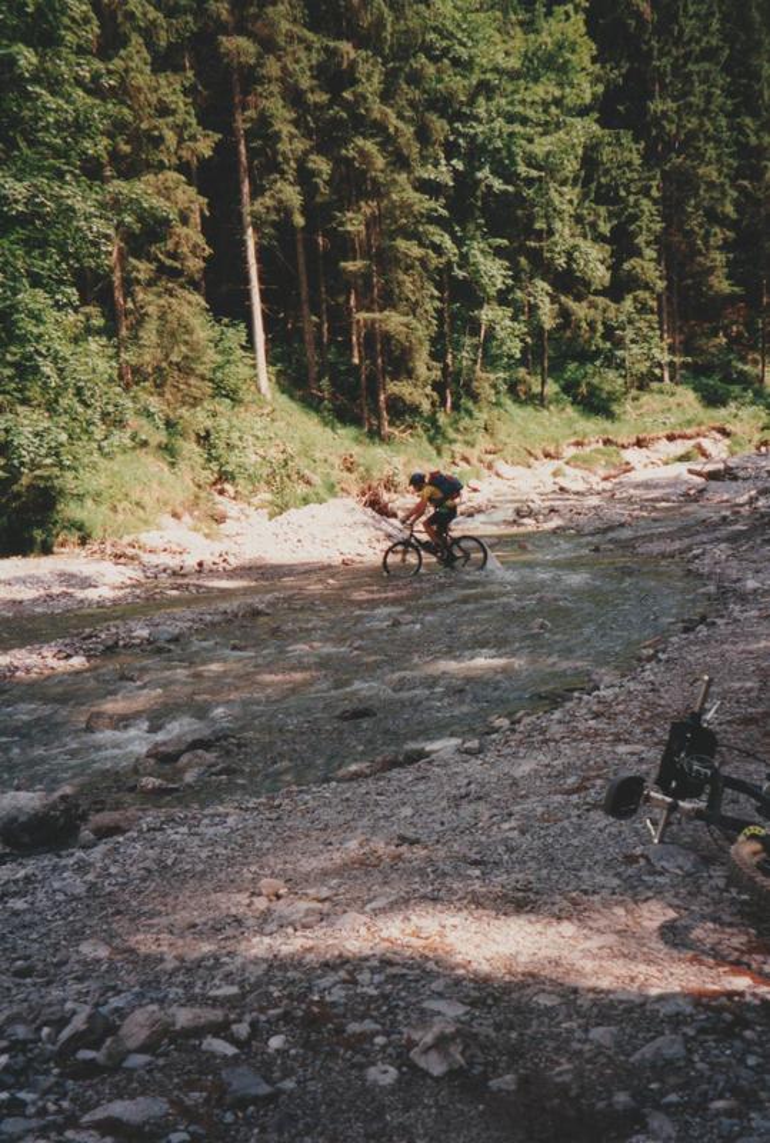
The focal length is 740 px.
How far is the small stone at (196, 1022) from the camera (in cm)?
334.8
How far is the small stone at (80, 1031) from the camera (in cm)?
329.9
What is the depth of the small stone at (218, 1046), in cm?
321.6
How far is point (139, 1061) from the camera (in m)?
3.14
